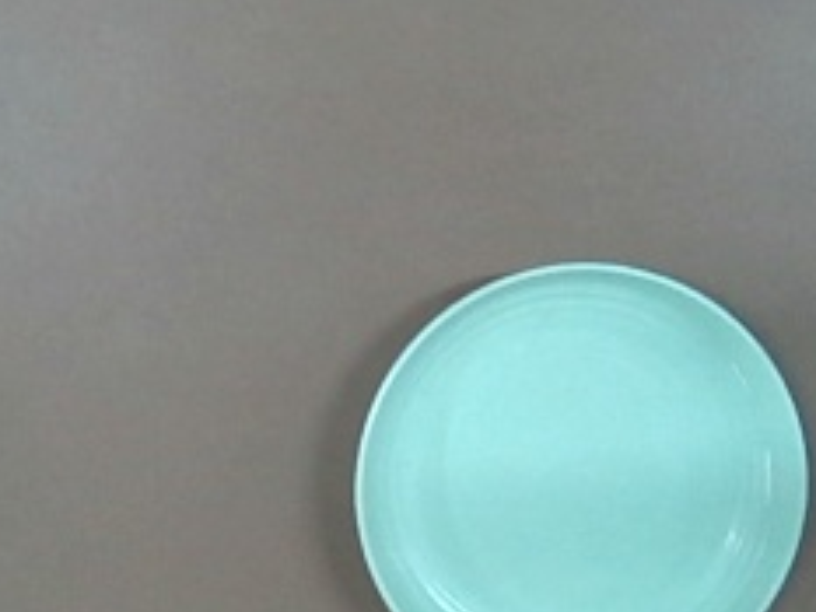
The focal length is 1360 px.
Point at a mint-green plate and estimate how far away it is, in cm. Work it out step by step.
Position in the image: (579, 452)
Opposite edges: (358, 486), (807, 486)
Size in the image = 807 − 358 = 449 px
Actual size ≈ 19.8 cm
Distance = focal length × actual size / size in the image = 1360 × 19.8 / 449 = 60.0 cm
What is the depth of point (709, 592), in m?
0.613
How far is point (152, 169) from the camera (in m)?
0.608
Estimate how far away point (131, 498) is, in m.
0.623
